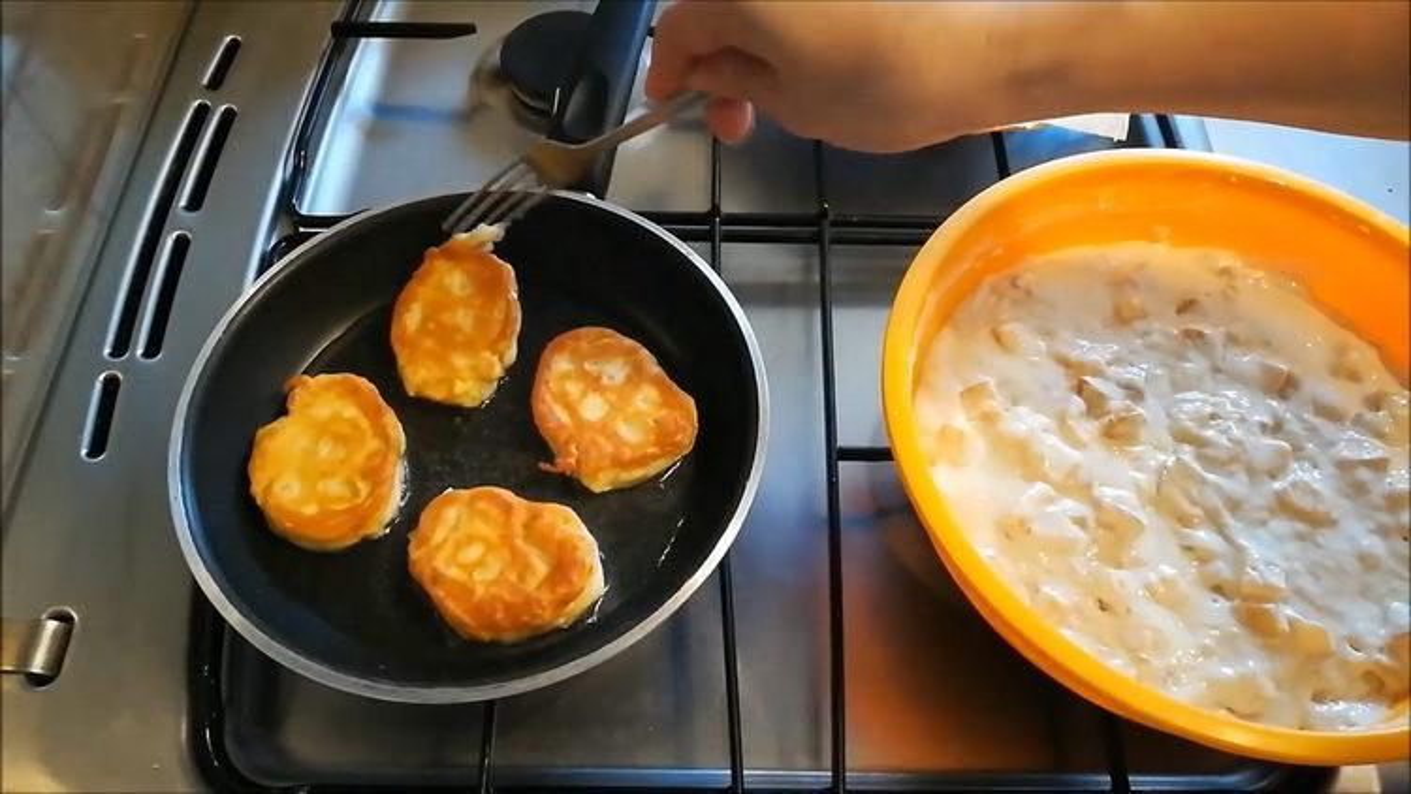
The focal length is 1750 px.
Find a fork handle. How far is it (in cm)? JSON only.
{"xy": [648, 119], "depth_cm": 67.9}
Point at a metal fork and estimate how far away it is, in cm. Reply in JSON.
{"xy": [552, 170], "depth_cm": 74.0}
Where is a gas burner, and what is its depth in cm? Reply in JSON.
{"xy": [542, 57], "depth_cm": 82.9}
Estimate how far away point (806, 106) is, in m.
0.651
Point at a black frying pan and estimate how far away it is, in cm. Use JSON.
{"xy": [461, 448], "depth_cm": 72.2}
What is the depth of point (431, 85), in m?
0.846
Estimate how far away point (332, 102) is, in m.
0.818
